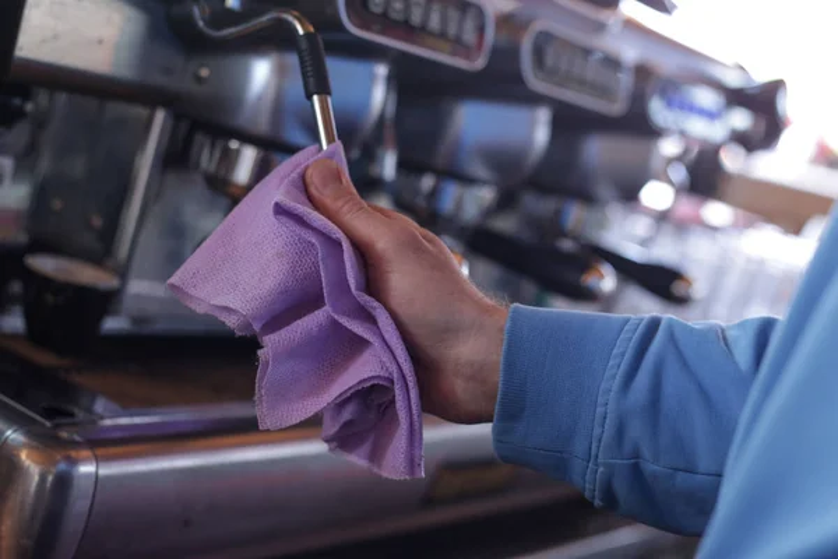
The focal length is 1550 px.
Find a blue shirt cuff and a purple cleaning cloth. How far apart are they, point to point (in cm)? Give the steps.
Blue shirt cuff: at (557, 390), depth ≈ 104.1 cm
Purple cleaning cloth: at (309, 323), depth ≈ 98.5 cm
Difference in the image plane ≈ 17.0 cm
Depth difference = 104.1 − 98.5 = 5.6 cm
Straight-line distance = √(difference in the image plane² + depth difference²) = √(17.0² + 5.6²) = 17.9 cm
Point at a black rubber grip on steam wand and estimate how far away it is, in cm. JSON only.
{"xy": [313, 64], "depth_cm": 108.1}
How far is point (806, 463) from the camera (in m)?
0.714
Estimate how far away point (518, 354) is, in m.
1.035
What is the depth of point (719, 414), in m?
1.011
